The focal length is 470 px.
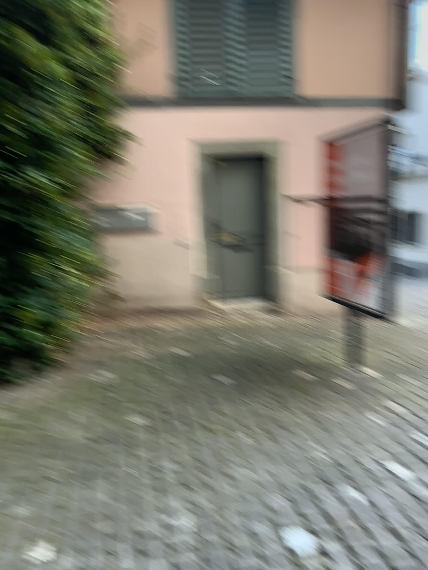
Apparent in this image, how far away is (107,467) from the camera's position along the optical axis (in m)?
2.31

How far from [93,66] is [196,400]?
323 cm

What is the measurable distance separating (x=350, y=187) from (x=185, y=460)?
2.30m

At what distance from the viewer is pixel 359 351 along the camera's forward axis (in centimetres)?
429

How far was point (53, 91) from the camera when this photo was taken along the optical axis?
12.1 feet

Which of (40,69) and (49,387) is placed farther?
(40,69)

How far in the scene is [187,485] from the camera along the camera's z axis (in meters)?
2.16

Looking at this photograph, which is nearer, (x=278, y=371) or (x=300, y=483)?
(x=300, y=483)

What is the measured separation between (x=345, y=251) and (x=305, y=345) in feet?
3.86

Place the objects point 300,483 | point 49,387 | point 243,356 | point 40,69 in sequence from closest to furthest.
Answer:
point 300,483, point 49,387, point 40,69, point 243,356

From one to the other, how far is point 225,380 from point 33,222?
188 cm

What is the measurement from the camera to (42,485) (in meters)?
2.16

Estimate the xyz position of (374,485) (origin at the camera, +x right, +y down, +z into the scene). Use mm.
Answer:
(740, 948, 2168)

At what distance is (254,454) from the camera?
8.02ft

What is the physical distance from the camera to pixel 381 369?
3818 mm

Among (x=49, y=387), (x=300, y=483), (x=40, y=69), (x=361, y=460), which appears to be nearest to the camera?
(x=300, y=483)

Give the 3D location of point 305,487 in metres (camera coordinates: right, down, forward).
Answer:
(0.42, 0.95, 2.14)

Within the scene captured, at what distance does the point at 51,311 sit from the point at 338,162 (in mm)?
2543

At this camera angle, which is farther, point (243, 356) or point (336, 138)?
point (243, 356)

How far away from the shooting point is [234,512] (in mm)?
1968

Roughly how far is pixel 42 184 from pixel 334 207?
2306 millimetres

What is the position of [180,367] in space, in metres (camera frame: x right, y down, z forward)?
(-0.26, 0.71, 3.81)

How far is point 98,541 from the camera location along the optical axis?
1800 millimetres
